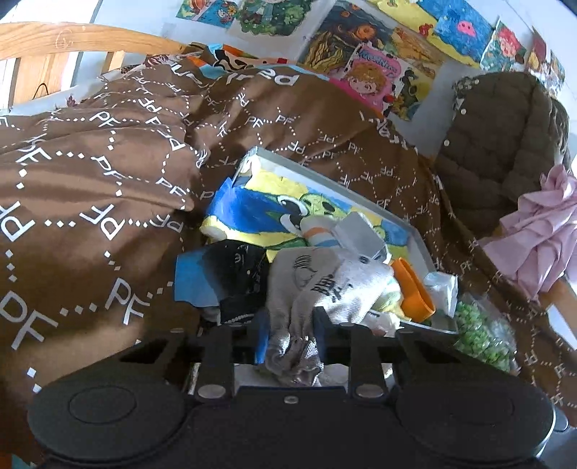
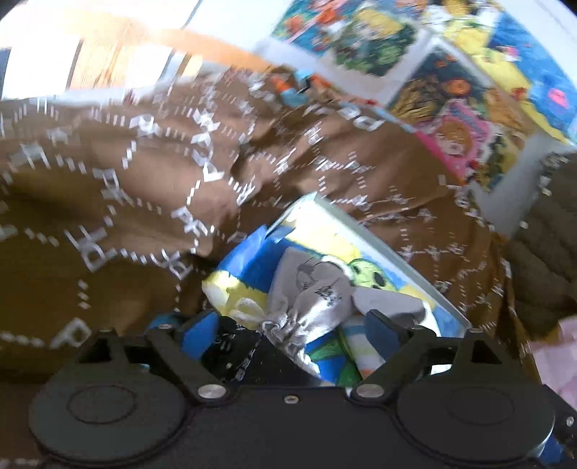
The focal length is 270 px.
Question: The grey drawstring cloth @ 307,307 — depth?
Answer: roughly 22.6 cm

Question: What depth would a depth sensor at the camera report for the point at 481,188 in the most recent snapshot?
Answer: roughly 83.8 cm

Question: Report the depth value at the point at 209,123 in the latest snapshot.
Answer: roughly 33.3 cm

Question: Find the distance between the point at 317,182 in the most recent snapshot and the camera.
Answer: roughly 41.2 cm

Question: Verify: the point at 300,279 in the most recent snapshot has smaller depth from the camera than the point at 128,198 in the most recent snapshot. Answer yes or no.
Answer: no

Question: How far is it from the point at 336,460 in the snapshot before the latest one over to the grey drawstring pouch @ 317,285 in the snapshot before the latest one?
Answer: roughly 12.9 cm

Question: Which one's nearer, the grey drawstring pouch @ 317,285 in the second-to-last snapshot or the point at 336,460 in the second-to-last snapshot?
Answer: the point at 336,460 in the second-to-last snapshot

